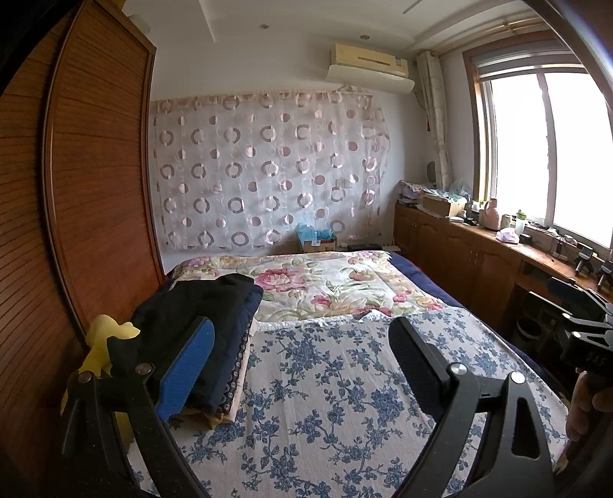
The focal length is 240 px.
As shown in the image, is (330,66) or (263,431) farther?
(330,66)

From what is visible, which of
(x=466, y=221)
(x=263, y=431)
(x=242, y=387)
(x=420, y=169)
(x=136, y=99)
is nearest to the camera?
(x=263, y=431)

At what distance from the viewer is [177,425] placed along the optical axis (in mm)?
229

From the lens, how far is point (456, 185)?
1.744 meters

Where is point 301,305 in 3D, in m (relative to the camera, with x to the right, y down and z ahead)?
(0.005, 0.201, 0.994)

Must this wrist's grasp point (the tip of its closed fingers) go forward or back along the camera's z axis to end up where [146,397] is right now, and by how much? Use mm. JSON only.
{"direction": "back", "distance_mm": 76}

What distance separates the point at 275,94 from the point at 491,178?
1997 mm

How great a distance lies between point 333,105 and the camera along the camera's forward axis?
180.5cm

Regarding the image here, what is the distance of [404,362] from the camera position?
0.309 feet

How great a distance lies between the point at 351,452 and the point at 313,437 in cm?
5.2

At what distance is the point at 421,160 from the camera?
2106 mm

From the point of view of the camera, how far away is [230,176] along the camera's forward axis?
1895mm

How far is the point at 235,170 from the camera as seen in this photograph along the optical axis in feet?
6.182

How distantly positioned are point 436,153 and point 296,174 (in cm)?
135.5

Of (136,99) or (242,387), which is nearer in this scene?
(242,387)

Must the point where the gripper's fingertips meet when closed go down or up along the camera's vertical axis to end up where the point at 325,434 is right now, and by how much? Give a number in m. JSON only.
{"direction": "down", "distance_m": 0.187}

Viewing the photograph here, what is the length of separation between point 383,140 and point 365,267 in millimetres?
1403

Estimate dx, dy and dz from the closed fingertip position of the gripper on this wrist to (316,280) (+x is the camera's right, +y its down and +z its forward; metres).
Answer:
(0.081, 0.081, 1.086)

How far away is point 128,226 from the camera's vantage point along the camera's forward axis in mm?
855

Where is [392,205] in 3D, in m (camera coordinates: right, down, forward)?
(0.929, -0.534, 2.225)

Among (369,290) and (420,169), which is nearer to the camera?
(369,290)

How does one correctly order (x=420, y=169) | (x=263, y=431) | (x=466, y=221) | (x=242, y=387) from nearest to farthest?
(x=263, y=431) < (x=242, y=387) < (x=466, y=221) < (x=420, y=169)

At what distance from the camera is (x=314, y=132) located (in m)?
1.880

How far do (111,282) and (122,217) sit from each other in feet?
0.946

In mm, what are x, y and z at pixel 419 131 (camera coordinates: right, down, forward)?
(1239, -1328, 1991)

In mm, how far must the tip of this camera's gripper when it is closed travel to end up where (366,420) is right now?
234

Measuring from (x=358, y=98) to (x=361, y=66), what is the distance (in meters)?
0.338
